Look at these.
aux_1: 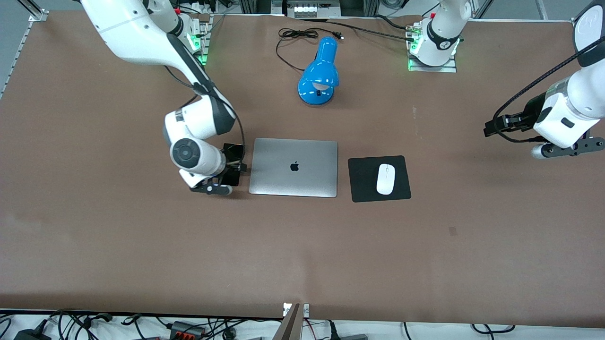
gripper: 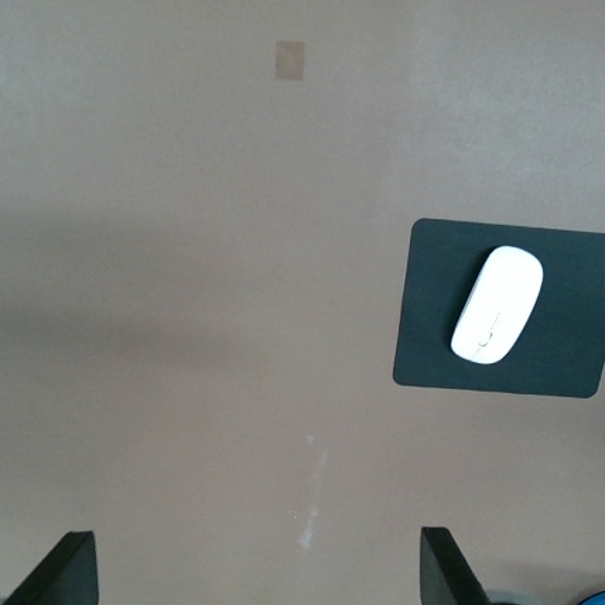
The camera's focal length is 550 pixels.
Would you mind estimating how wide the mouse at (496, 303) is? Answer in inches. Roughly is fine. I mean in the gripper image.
Roughly 2 inches
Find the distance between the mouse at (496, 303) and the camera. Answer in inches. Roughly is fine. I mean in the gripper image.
Roughly 20 inches
